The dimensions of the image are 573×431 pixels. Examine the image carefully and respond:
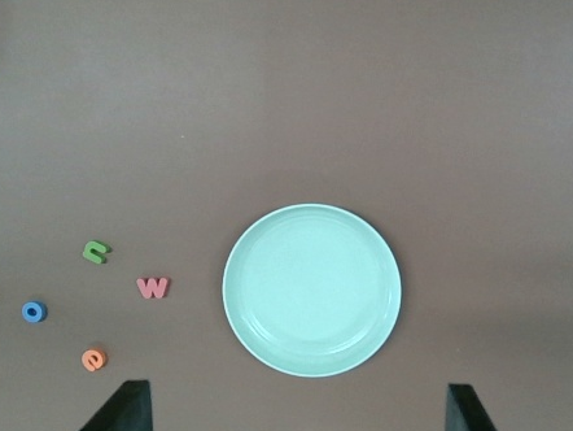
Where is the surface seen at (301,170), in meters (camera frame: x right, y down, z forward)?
(0.018, -0.050, 0.561)

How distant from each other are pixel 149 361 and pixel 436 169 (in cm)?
40.8

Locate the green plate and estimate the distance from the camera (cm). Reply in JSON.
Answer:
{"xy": [311, 290], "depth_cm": 57.5}

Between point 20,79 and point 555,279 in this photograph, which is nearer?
point 555,279

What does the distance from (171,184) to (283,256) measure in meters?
0.15

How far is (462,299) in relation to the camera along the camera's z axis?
0.55 metres

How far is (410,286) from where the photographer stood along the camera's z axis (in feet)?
1.84

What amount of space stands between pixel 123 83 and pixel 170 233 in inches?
6.88

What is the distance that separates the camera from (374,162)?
548 mm

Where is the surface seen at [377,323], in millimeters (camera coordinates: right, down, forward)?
(103, 122, 559)

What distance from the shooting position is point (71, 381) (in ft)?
2.10

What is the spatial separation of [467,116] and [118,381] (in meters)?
0.52

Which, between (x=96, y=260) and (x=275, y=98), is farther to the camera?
(x=96, y=260)

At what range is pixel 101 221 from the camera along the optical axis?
1.986 ft

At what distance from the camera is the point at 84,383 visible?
2.099ft

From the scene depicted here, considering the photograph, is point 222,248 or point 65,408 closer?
point 222,248

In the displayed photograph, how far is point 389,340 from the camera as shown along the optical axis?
574 mm

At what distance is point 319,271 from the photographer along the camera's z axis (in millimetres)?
570
